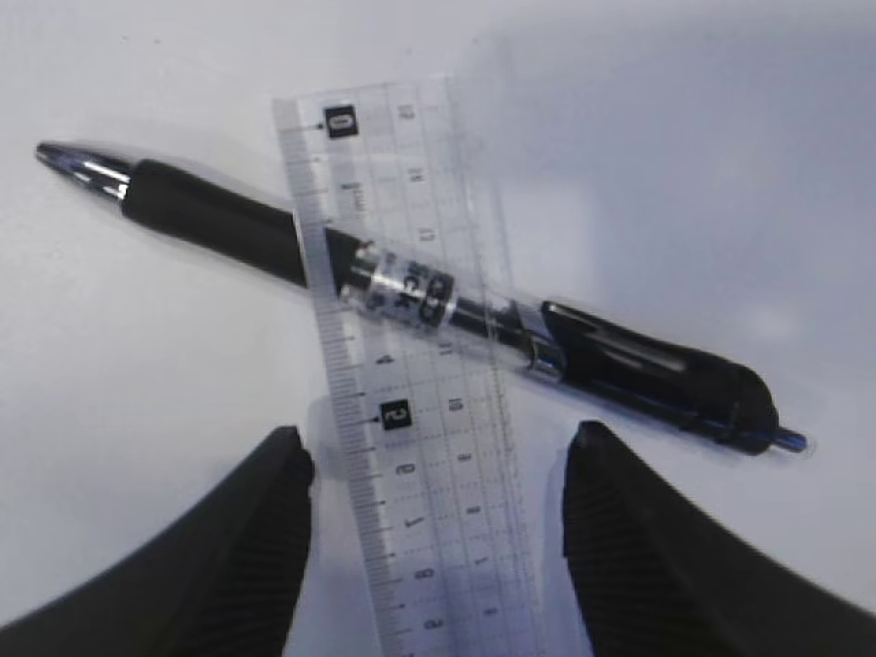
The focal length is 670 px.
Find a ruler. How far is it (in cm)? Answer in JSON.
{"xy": [372, 153], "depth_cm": 12.4}
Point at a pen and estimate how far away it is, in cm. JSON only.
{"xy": [701, 393], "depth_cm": 12.7}
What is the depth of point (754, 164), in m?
0.13
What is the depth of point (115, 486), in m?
0.13
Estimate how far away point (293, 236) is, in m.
0.12
